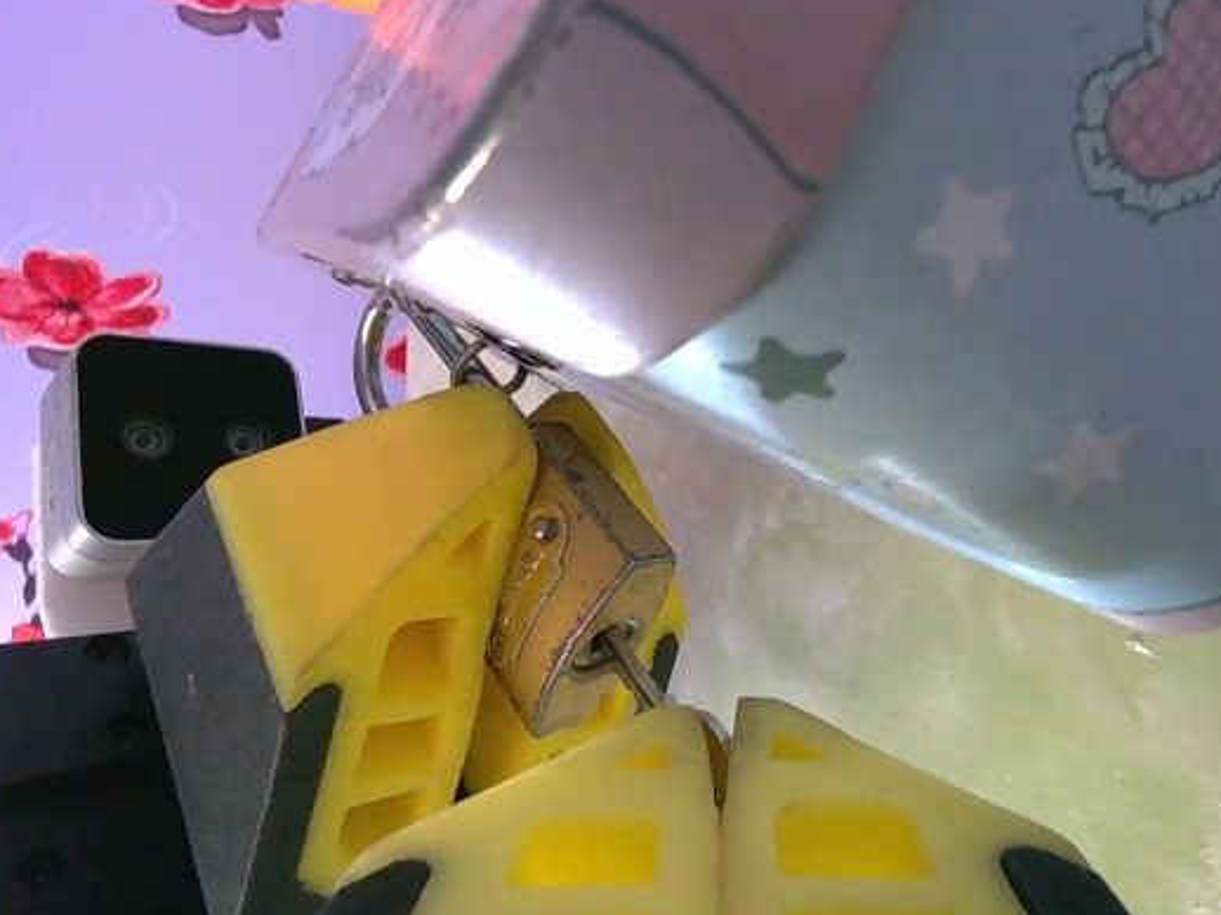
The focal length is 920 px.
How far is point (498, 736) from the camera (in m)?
0.120
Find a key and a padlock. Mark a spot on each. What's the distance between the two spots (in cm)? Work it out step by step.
Key: pixel (625, 652), depth ≈ 11.3 cm
Padlock: pixel (562, 581), depth ≈ 10.7 cm
Offset across the image ≈ 1.2 cm
Depth offset = 11.3 - 10.7 = 0.6 cm
Total distance = √(offset across the image² + depth offset²) = √(1.2² + 0.6²) = 1.3 cm
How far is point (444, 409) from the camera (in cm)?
11.2
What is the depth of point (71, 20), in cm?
65.5
